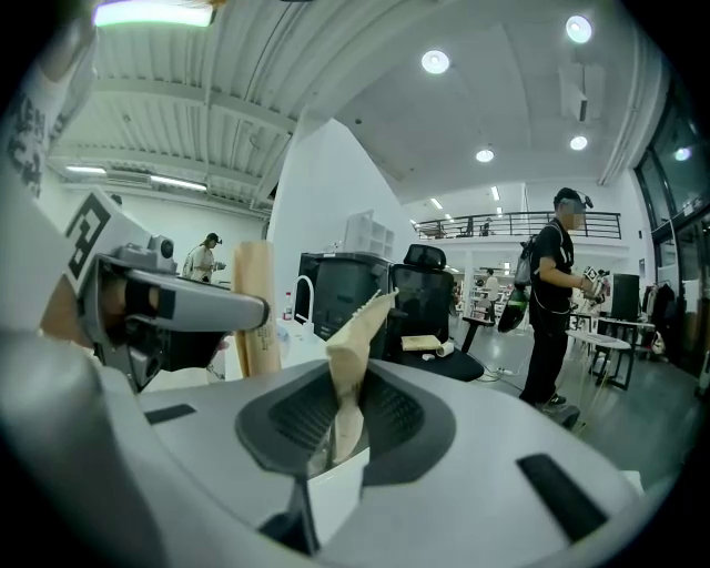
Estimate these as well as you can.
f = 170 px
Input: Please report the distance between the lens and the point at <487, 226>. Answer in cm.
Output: roughly 461.2 cm
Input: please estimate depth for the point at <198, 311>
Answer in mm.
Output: roughly 83 mm
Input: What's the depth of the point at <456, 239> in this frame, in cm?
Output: roughly 509.2 cm
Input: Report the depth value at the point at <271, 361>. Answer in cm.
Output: roughly 12.2 cm
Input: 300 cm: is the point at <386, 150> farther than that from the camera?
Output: yes
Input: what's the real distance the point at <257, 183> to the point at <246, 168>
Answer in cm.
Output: roughly 37.3 cm
